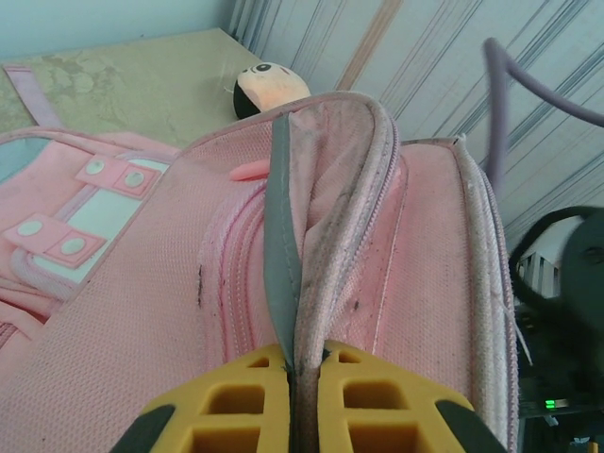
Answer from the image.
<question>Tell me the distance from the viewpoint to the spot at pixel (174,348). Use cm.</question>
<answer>approximately 15.6 cm</answer>
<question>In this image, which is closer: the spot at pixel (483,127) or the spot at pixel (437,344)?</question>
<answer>the spot at pixel (437,344)</answer>
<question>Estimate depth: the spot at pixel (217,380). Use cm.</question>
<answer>approximately 7.2 cm</answer>
